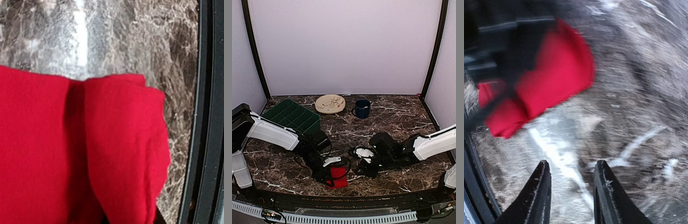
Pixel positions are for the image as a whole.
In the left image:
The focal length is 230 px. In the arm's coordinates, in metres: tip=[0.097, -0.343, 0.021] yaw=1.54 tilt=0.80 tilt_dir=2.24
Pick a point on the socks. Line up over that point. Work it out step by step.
Socks: pixel (8, 160)
Where the gripper would land: (117, 204)
Gap right in the picture ≈ -0.049 m
Gap up in the picture ≈ 0.030 m
Picture right, in the arm's axes = (cos(yaw), sin(yaw)) = (cos(1.54), sin(1.54)) = (0.031, 1.000)
Picture up, in the arm's axes = (-sin(yaw), cos(yaw)) = (-1.000, 0.031)
Move = gap right · picture right + gap up · picture up = -0.049 · (0.031, 1.000) + 0.030 · (-1.000, 0.031) = (-0.032, -0.048) m
Goal = tip + move = (0.097, -0.343) + (-0.032, -0.048) = (0.065, -0.391) m
Length of the move = √((-0.032)² + (-0.048)²) = 0.058 m
Lined up before moving (within 0.02 m)? 0.058 ≥ 0.02, so no
